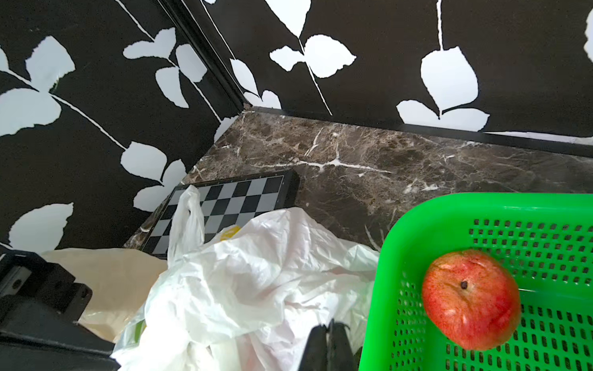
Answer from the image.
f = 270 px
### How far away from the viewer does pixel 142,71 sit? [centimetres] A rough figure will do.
Pixel 142,71 sits about 60 centimetres away.

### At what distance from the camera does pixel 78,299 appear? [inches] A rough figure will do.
Estimated at 9 inches.

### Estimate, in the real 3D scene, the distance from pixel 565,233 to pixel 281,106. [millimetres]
Around 577 millimetres, point to point.

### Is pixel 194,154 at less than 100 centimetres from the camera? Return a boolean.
true

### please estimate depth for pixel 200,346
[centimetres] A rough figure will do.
Roughly 18 centimetres.

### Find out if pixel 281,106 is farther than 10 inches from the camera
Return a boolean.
true

